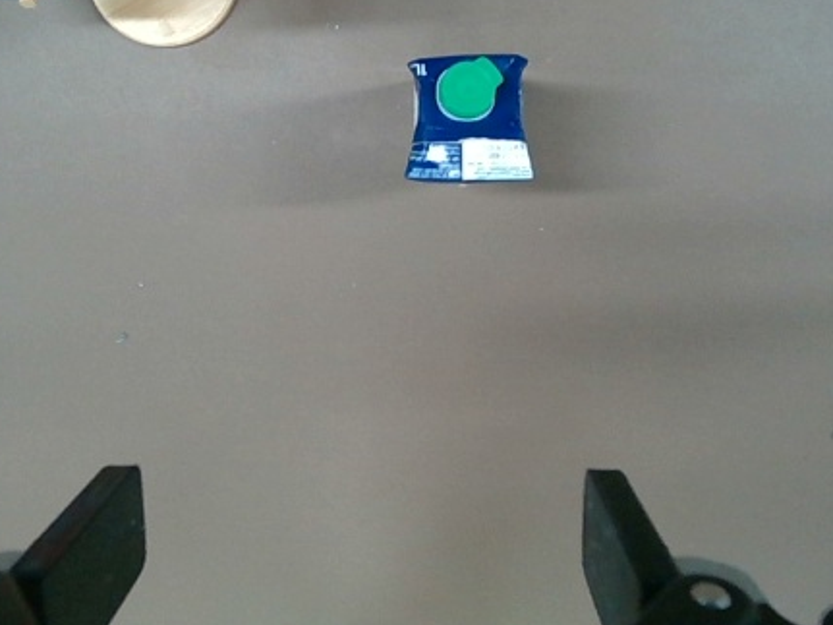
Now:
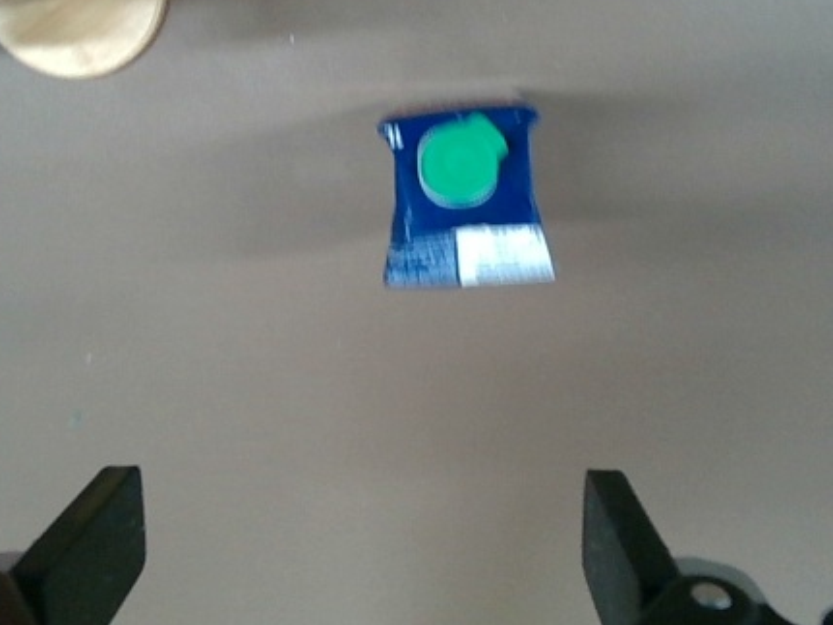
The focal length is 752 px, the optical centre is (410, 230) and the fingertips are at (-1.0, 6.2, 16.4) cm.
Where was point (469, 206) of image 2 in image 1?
[472, 119]
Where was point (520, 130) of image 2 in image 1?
[514, 69]
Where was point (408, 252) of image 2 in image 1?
[424, 156]
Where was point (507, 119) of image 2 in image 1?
[504, 62]
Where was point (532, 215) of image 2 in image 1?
[520, 135]
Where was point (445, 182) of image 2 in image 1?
[455, 102]
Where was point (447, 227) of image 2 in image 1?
[455, 139]
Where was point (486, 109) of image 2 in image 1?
[489, 55]
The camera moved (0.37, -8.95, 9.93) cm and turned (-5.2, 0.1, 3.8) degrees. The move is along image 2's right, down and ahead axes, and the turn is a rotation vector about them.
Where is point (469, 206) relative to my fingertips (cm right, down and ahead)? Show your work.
Same point in image 1: (472, 119)
Lens distortion: small
With the camera's turn undone = (472, 119) rotated by (5.2, -0.1, -3.8) degrees = (462, 44)
Parallax in y = 44 - 206 = -162 px
Pixels from centre = 44 - 230 = -186 px
Depth = (focal length · move down - pixels from centre · move ahead) / parallax = (752 · (-8.95) - (-186) · 9.93) / (-162) = (-6730.4 - (-1846.98)) / (-162) = -4883.42 / (-162) = 30.1 cm
Right of the camera = (x - centre x) · depth / focal length = (469 - 410) · 30.1 / 752 = 2.4 cm
Down from the camera = (y - centre y) · depth / focal length = (206 - 230) · 30.1 / 752 = -1.0 cm
From the fingertips = (right, down, depth) - fingertips = (2.4, -1.0, 30.1) - (-1.0, 6.2, 16.4) = (3.4, -7.2, 13.7) cm
Between the fingers? no
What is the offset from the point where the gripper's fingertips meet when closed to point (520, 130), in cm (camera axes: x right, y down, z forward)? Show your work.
Same point in image 1: (514, 69)
Lens distortion: small
With the camera's turn undone = (514, 69) rotated by (5.2, -0.1, -3.8) degrees = (502, -11)
Parallax in y = -11 - 130 = -141 px
Pixels from centre = -11 - 230 = -241 px
Depth = (focal length · move down - pixels from centre · move ahead) / parallax = (752 · (-8.95) - (-241) · 9.93) / (-141) = (-6730.4 - (-2393.13)) / (-141) = -4337.27 / (-141) = 30.8 cm
Right of the camera = (x - centre x) · depth / focal length = (520 - 410) · 30.8 / 752 = 4.5 cm
Down from the camera = (y - centre y) · depth / focal length = (130 - 230) · 30.8 / 752 = -4.1 cm
From the fingertips = (right, down, depth) - fingertips = (4.5, -4.1, 30.8) - (-1.0, 6.2, 16.4) = (5.5, -10.3, 14.4) cm
Between the fingers? no
